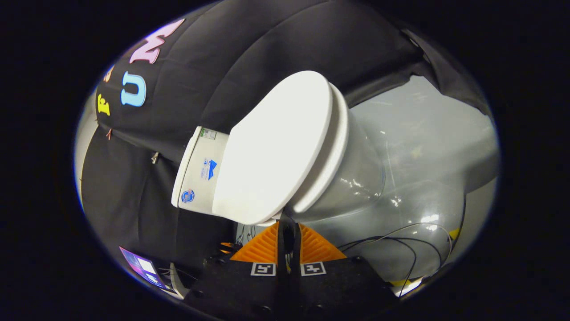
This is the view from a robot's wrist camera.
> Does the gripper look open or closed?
The gripper looks closed or nearly closed.
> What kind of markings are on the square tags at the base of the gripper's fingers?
Black and white marker patterns
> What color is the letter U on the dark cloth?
The letter U is light blue.
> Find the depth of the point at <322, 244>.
~10.2cm
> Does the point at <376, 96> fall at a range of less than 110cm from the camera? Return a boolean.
True
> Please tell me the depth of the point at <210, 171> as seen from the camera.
~48.9cm
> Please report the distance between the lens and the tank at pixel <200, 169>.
~46.8cm
